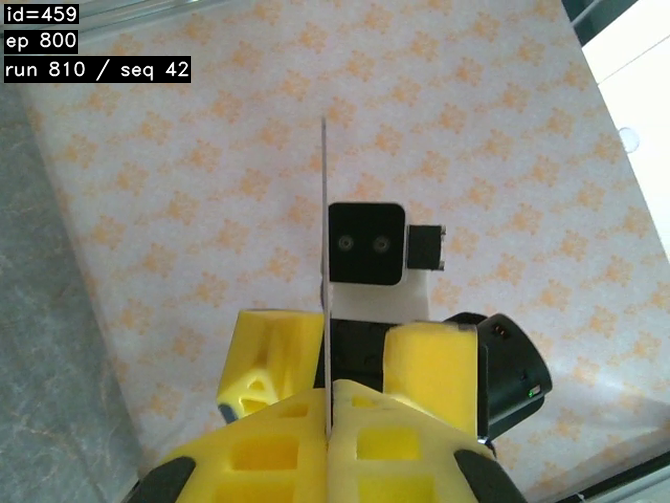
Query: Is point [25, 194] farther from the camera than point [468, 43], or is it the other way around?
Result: Point [468, 43].
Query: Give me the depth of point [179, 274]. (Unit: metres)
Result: 0.669 m.
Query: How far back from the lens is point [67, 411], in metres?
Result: 0.457 m.
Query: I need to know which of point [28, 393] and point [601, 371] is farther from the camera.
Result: Point [601, 371].
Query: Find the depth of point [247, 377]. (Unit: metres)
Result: 0.132 m.
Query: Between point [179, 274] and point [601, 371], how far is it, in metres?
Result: 0.743 m.
